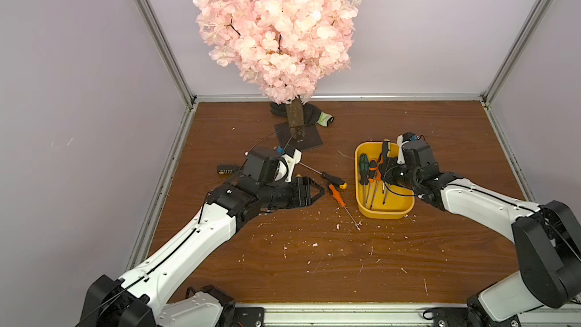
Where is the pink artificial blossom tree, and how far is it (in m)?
(286, 19), 0.623 m
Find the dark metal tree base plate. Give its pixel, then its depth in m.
(311, 138), 1.113 m
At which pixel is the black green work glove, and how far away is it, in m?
(313, 115), 1.155 m
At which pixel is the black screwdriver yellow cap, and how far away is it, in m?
(343, 186), 0.966 m
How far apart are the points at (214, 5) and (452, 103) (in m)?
0.973
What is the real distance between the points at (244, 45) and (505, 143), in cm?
99.4
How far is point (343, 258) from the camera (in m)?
0.849
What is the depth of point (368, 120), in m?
1.165
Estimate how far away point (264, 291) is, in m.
0.808
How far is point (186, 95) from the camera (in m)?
1.238
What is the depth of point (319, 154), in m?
1.072
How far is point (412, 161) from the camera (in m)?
0.726
